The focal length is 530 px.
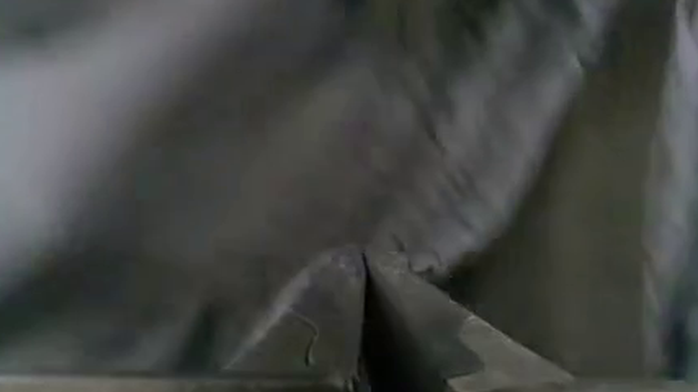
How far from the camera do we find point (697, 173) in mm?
142

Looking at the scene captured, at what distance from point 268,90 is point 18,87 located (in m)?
0.052

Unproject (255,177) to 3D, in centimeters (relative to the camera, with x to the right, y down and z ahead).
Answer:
(-2.1, -0.4, 11.6)

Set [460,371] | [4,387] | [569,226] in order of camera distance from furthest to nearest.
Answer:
[569,226] → [460,371] → [4,387]

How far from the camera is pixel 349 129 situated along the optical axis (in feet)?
0.390

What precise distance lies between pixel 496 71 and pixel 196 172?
71 millimetres

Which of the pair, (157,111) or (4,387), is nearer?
(4,387)

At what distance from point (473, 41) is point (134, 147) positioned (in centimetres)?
7.9

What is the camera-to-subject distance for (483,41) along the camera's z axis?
12.3 centimetres

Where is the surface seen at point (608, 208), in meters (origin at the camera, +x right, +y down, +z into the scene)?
(0.061, 0.003, 0.132)

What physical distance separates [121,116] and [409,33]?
0.066m

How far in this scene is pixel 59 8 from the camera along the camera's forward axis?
0.106 meters

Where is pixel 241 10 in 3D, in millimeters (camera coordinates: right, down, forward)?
(-24, -40, 112)

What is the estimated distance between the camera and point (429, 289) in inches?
3.38

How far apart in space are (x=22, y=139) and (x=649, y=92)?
0.143 metres

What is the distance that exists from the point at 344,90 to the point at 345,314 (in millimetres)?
60

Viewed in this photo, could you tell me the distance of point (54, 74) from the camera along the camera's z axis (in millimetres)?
102

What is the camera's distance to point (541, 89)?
12.4cm

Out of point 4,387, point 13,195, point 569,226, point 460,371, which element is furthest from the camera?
point 569,226

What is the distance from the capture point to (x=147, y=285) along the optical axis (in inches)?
4.30

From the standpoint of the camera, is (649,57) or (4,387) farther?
(649,57)

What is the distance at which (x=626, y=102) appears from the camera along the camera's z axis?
13.4cm
